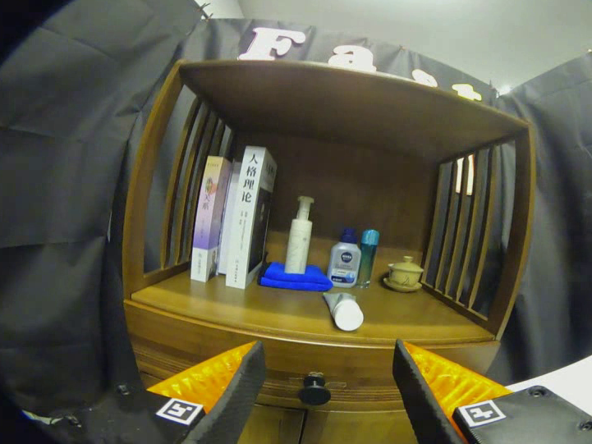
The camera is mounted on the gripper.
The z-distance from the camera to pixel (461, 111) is 33cm.
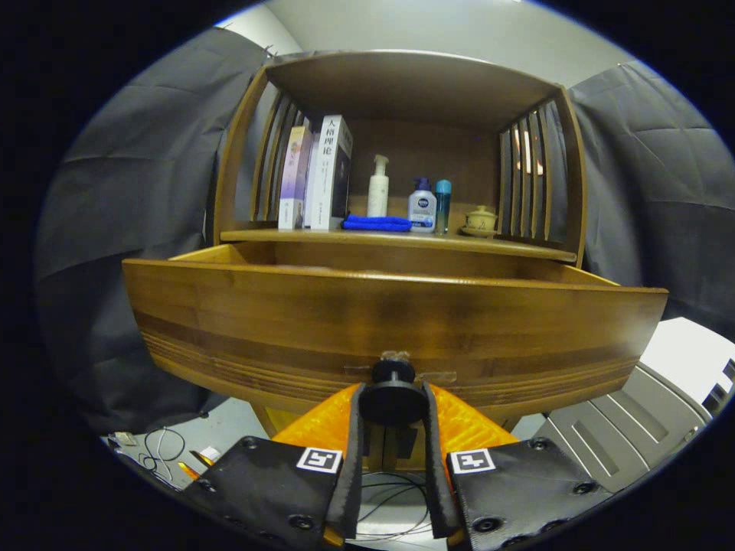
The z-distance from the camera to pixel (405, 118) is 56cm.
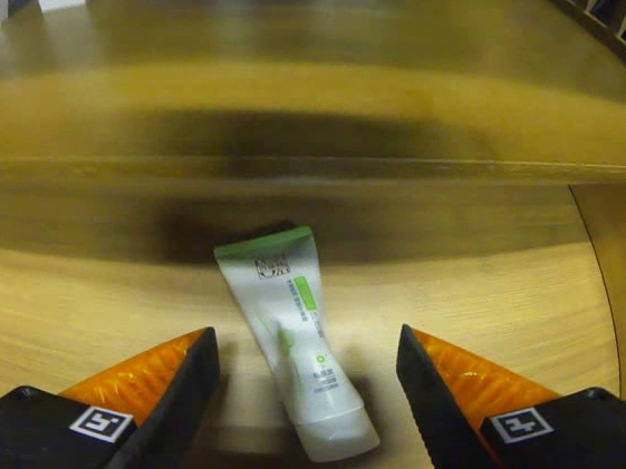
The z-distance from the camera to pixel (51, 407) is 7cm.
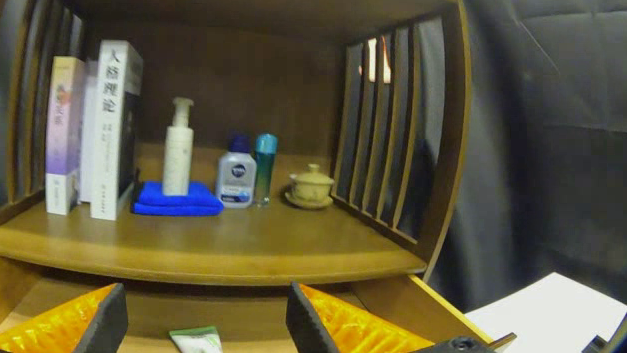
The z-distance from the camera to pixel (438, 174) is 40cm.
